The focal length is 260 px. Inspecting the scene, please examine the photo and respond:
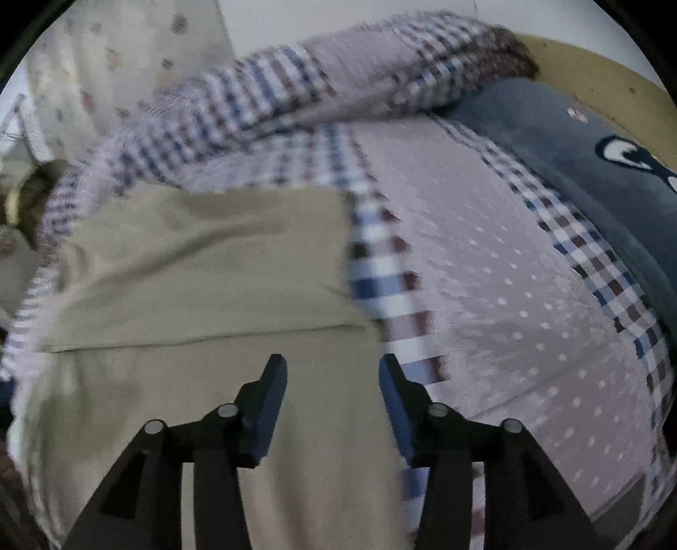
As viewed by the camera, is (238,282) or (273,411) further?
(238,282)

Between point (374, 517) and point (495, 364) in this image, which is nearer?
point (374, 517)

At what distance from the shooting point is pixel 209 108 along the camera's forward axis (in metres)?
0.440

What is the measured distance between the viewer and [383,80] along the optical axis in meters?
0.439

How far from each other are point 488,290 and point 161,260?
1.097 feet

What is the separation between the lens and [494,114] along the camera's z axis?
0.435m

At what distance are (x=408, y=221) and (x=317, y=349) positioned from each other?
6.58 inches

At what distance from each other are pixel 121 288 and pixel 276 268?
0.182m

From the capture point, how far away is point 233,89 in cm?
42.2

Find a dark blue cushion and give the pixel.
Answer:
(593, 177)

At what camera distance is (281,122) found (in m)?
0.490

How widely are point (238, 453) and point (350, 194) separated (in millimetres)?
298

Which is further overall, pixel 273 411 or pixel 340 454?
pixel 340 454

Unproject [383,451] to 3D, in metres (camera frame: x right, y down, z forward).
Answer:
(0.032, 0.101, 0.143)

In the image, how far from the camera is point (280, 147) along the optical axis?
1.439 ft

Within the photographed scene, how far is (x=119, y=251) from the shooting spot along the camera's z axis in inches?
8.97

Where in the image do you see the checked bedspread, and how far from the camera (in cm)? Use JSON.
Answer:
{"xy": [487, 275], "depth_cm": 22.1}

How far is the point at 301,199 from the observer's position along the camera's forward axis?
0.966 ft

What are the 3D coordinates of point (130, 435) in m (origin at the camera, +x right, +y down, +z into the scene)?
(-0.180, 0.125, 0.152)
